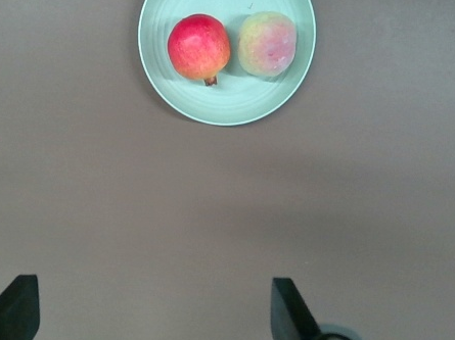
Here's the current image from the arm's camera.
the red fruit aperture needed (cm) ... 7.3
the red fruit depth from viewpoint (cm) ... 45.1
